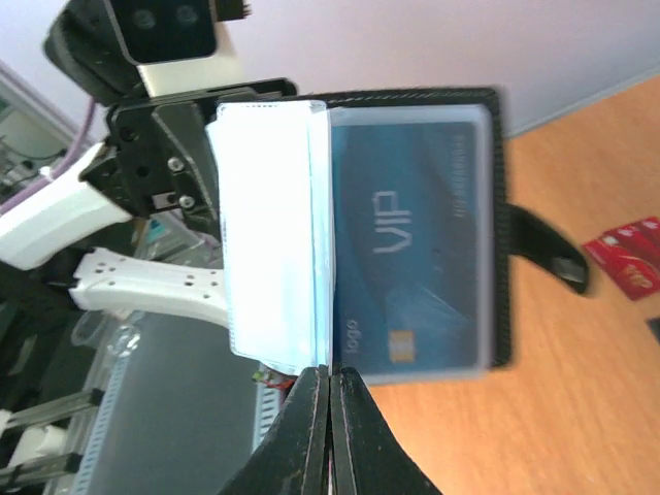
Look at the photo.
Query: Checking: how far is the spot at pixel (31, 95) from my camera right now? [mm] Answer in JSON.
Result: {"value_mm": 615}
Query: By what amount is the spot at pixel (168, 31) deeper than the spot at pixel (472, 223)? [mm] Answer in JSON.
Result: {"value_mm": 65}
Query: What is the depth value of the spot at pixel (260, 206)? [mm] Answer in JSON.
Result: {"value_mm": 110}
